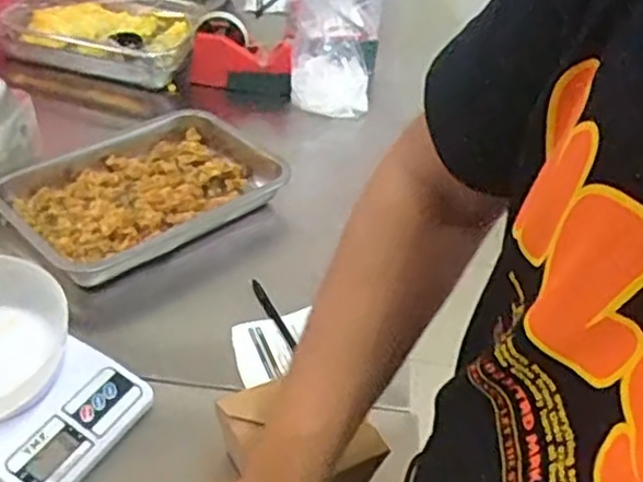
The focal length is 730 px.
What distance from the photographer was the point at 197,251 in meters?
0.836

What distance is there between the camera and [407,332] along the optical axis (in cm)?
46.1

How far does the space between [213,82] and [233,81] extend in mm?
29

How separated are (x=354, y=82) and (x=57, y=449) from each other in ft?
2.204

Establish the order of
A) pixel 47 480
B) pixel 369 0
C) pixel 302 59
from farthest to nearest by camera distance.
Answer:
pixel 369 0 → pixel 302 59 → pixel 47 480

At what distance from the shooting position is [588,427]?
25.3 centimetres

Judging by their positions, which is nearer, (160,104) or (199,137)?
(199,137)

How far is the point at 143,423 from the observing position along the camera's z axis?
0.624m

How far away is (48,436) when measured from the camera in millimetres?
591

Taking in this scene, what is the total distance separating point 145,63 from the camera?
1.044 metres

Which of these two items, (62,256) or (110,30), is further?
(110,30)

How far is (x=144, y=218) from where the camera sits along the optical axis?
2.652ft

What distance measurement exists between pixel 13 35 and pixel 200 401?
2.151ft

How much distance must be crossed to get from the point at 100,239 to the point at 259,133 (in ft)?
1.013

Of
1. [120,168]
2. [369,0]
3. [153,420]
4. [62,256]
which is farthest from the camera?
[369,0]

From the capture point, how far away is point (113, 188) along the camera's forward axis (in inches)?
33.73

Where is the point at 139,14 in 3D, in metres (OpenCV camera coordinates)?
(-0.289, -0.358, 1.160)

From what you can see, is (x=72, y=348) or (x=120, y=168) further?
(x=120, y=168)

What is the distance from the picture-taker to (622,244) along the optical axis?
22.7 cm

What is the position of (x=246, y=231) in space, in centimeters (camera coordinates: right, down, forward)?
(-9.1, -1.2, 88.1)

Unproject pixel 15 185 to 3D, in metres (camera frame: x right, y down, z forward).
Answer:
(-0.336, -0.061, 0.796)

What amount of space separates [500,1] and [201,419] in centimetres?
43.1

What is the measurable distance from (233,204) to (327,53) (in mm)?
333
